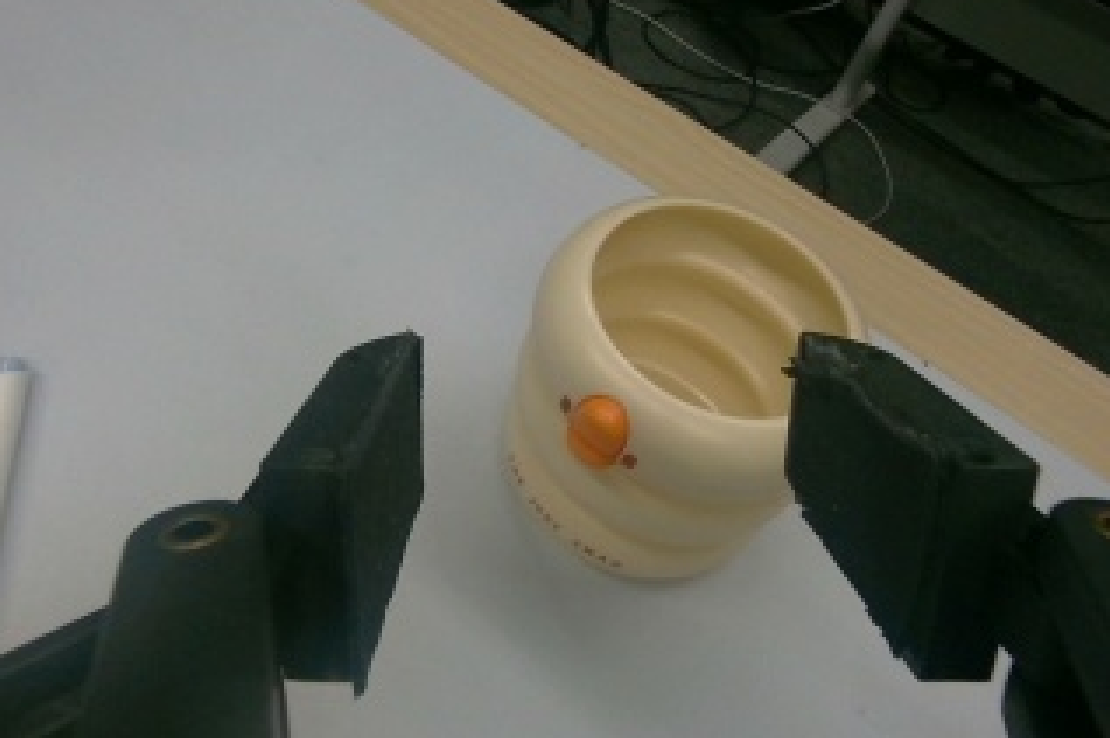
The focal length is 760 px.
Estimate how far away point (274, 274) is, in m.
0.32
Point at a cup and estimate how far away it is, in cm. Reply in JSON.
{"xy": [663, 407], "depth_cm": 19.3}
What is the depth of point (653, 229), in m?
0.24
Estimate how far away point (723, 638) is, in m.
0.26
